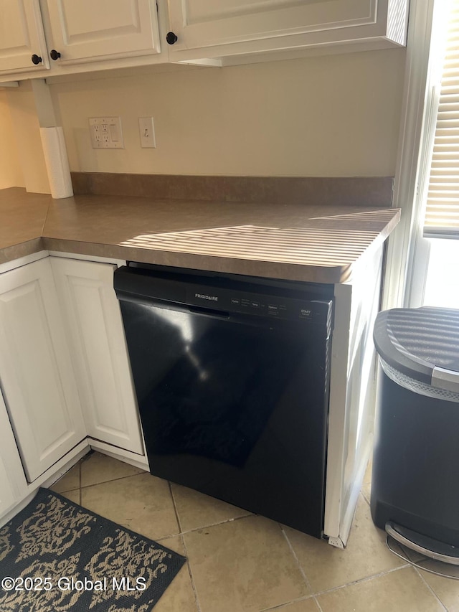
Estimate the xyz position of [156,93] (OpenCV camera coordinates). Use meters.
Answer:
(-0.28, -0.83, 1.79)

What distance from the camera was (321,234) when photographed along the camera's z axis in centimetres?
127

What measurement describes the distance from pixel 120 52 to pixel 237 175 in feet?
1.88

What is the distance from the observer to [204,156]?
179 centimetres

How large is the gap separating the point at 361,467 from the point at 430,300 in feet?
2.14

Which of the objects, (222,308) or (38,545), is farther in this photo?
(38,545)

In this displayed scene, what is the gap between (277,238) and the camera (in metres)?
1.27

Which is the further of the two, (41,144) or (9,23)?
(41,144)

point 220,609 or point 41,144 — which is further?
point 41,144

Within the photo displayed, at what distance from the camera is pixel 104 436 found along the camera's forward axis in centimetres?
172

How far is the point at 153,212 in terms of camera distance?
170 centimetres

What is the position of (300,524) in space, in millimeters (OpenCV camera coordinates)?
(210, 647, 1360)

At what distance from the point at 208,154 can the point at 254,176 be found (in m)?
0.22

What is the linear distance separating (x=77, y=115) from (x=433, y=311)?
5.48 feet

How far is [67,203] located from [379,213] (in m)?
1.27

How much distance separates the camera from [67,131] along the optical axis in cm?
208

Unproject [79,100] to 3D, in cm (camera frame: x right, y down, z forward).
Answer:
(-65, -89, 198)

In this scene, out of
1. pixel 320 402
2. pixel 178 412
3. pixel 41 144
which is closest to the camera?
pixel 320 402

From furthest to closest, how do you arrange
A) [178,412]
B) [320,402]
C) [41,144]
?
[41,144] > [178,412] > [320,402]

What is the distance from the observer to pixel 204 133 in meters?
1.76

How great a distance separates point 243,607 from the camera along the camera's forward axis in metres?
1.28

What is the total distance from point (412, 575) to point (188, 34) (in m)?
1.69

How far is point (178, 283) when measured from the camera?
1.24 metres
